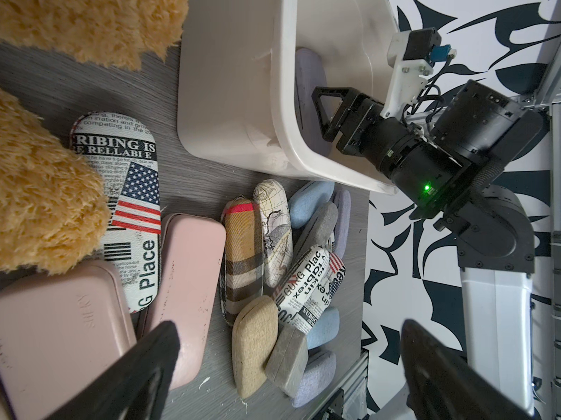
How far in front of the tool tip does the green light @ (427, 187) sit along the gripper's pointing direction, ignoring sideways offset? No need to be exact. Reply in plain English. The along-axis distance from the fingertips to the green light @ (427, 187) works out to 16cm.
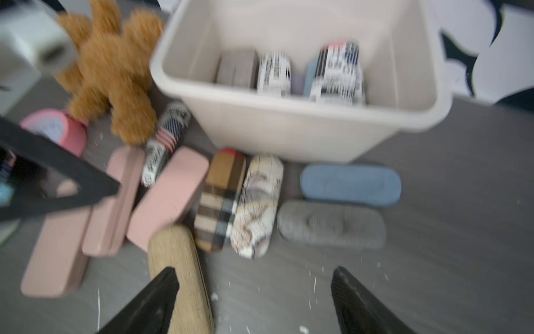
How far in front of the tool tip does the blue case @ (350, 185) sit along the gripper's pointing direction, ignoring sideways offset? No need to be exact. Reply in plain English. The along-axis distance from the fingertips to the blue case @ (350, 185) works out to 19cm.
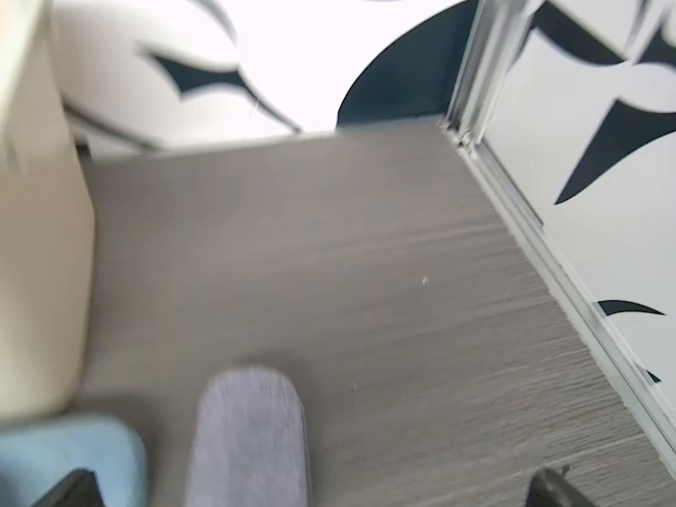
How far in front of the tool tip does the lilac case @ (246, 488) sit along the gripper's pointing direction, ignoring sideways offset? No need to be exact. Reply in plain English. The along-axis distance from the fingertips to the lilac case @ (246, 488) works out to 8cm.
